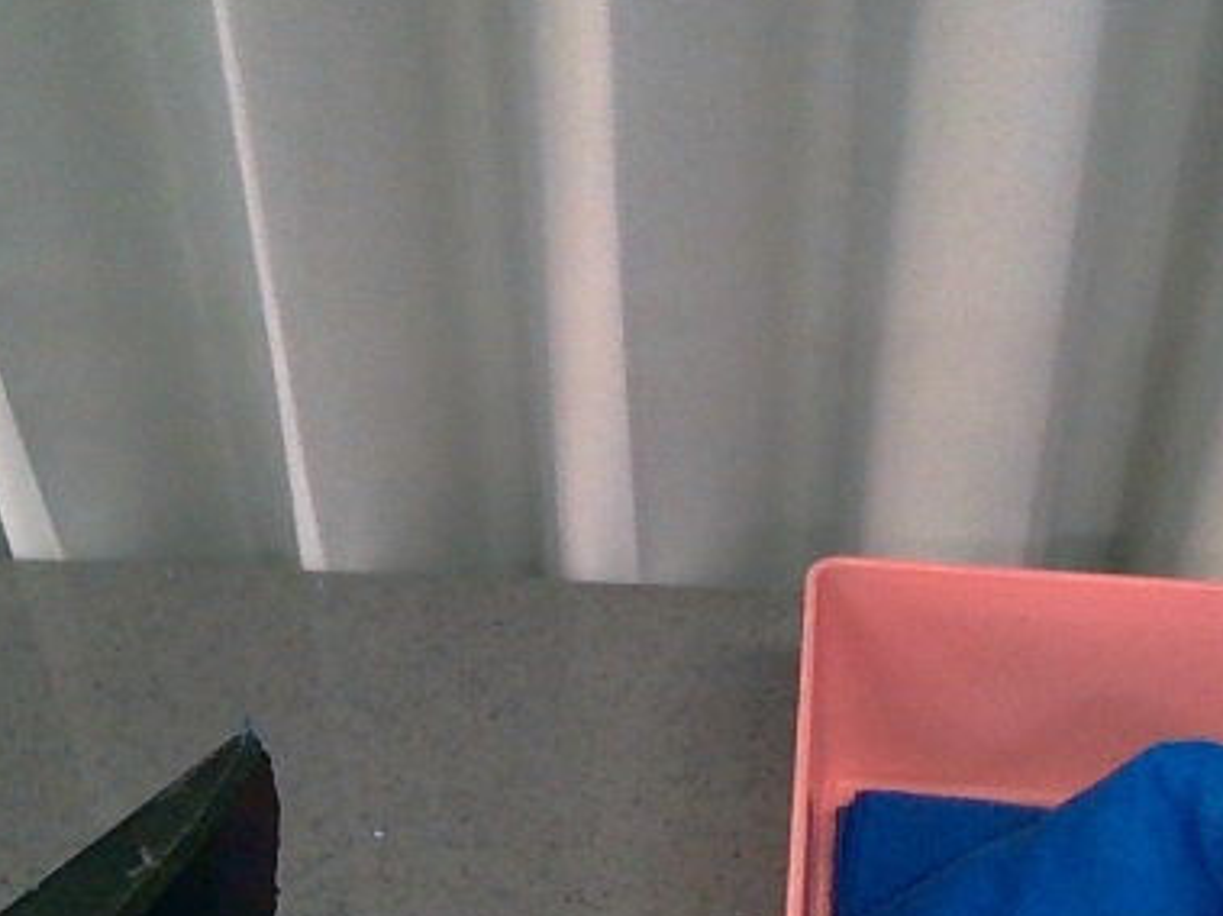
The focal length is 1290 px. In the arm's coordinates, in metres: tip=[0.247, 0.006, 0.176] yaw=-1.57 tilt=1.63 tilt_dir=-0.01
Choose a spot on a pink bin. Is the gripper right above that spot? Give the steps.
Pink bin: at (995, 682)
Where the gripper would land: below the image
Offset right in the image ≈ 0.112 m
Offset up in the image ≈ 0.346 m
Image right, in the arm's axes = (cos(yaw), sin(yaw)) = (cos(-1.57), sin(-1.57)) = (0.001, -1.000)
Image up, in the arm's axes = (-sin(yaw), cos(yaw)) = (1.000, 0.001)
Move = offset right × image right + offset up × image up = 0.112 × (0.001, -1.000) + 0.346 × (1.000, 0.001) = (0.346, -0.112) m
Goal = tip + move = (0.247, 0.006) + (0.346, -0.112) = (0.593, -0.106) m
Distance to move = √(0.346² + (-0.112)²) = 0.364 m
Lined up (within 0.02 m)? 0.364 ≥ 0.02, so no
